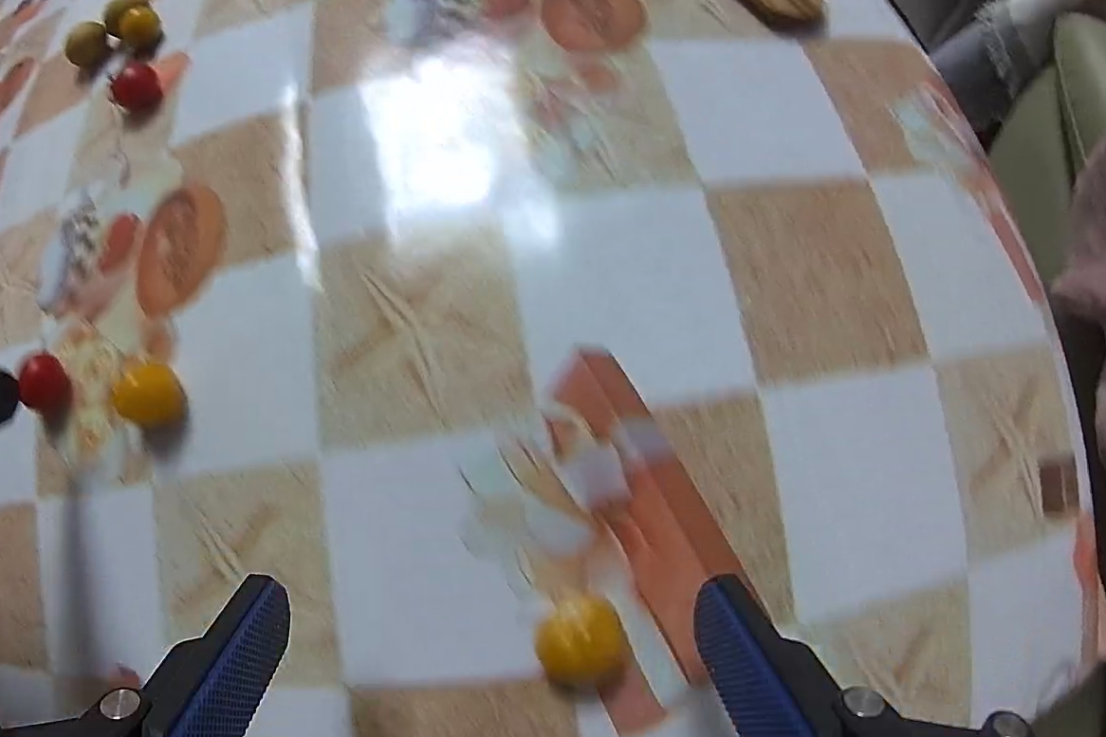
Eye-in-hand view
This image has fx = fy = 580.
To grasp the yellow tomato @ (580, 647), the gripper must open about 2 cm.
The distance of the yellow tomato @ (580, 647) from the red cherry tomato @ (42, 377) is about 20 cm.
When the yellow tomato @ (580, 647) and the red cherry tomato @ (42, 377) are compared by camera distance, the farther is the red cherry tomato.
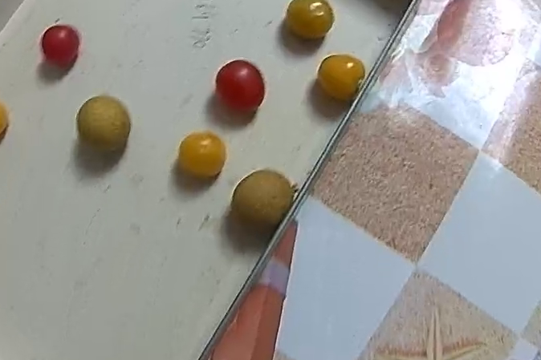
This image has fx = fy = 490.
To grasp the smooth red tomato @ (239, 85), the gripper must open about 2 cm.
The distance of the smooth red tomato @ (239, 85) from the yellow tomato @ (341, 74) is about 5 cm.
